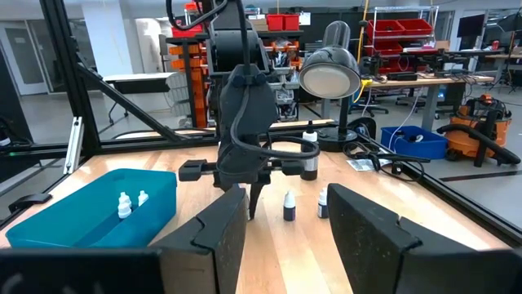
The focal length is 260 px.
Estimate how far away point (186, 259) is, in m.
0.04
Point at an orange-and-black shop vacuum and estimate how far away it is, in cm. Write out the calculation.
Pixel: (475, 131)
Opposite edges: (469, 99), (482, 163)
Apparent size = sqrt((482 - 469)**2 + (163 - 99)**2) = 65 px
Actual size ~ 56.1 cm
Distance = focal length * actual size / apparent size = 260 * 56.1 / 65 = 224.4 cm
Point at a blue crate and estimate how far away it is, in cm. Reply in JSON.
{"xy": [78, 224], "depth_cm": 38.5}
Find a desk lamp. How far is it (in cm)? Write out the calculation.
Pixel: (329, 76)
Opposite edges: (308, 92), (361, 81)
Apparent size = sqrt((361 - 308)**2 + (92 - 81)**2) = 54 px
Actual size ~ 11.2 cm
Distance = focal length * actual size / apparent size = 260 * 11.2 / 54 = 53.9 cm
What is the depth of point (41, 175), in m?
2.48
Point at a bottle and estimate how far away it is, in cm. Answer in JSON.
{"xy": [311, 167], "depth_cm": 53.0}
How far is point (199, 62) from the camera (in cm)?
243.2
